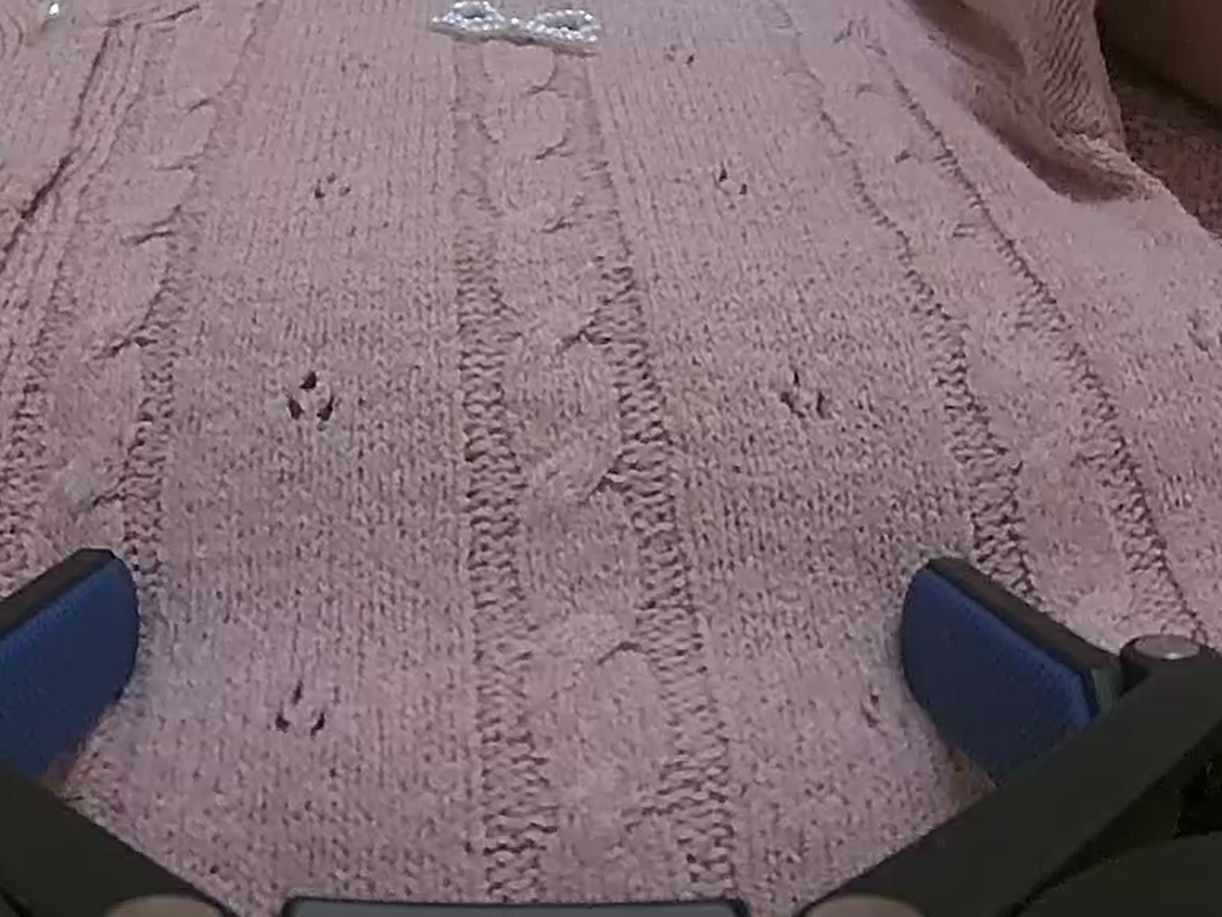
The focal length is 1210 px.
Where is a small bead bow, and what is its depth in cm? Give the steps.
Position in the image: (517, 24)
Edge pixels: (438, 16), (598, 32)
Size in the image = sqrt((598 - 438)^2 + (32 - 16)^2) = 161 px
Real size ≈ 3.5 cm
Depth = focal length * real size / size in the image = 1210 * 3.5 / 161 = 26.3 cm
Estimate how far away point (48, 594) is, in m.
0.11
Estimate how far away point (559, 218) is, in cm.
19.1
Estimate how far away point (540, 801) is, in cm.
11.7
